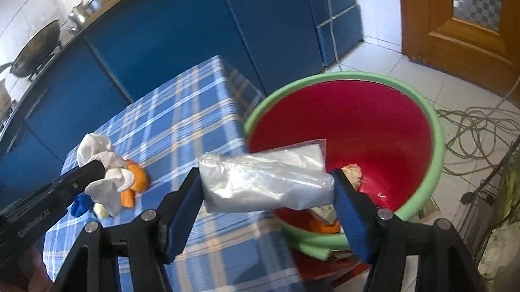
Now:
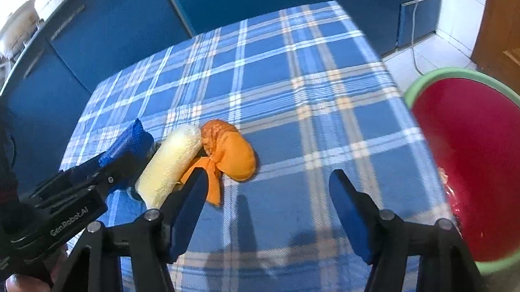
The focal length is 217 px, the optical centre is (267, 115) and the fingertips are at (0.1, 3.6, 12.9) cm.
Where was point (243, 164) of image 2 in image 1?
[139, 181]
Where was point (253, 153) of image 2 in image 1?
[145, 175]
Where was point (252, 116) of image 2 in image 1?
[151, 155]
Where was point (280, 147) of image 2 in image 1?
[161, 169]
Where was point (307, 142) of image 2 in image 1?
[174, 163]
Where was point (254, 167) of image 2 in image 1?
[147, 183]
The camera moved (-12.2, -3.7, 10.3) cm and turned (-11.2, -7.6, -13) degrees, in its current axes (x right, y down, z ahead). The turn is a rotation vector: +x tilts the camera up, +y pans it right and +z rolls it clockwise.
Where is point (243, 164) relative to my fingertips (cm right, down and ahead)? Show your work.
Same point in image 1: (139, 181)
Lens distortion: too large to triangulate
Depth by eye ~ 15.9 cm
Right of the camera = (x - centre x) * depth / focal length = (243 - 267) * 15.9 / 217 = -1.8 cm
Down from the camera = (y - centre y) * depth / focal length = (164 - 115) * 15.9 / 217 = 3.6 cm
From the fingertips = (right, down, depth) - fingertips = (-1.8, 3.6, 15.9) - (0.1, 3.6, 12.9) = (-1.9, 0.0, 3.0) cm
Would closing now pinch that exact spot? no
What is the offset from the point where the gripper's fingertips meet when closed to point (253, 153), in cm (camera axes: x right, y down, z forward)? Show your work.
Same point in image 1: (145, 175)
Lens distortion: too large to triangulate
Depth by eye ~ 16.4 cm
Right of the camera = (x - centre x) * depth / focal length = (253 - 267) * 16.4 / 217 = -1.1 cm
Down from the camera = (y - centre y) * depth / focal length = (153 - 115) * 16.4 / 217 = 2.9 cm
From the fingertips = (right, down, depth) - fingertips = (-1.1, 2.9, 16.4) - (0.1, 3.6, 12.9) = (-1.2, -0.7, 3.5) cm
Would closing now pinch that exact spot? no
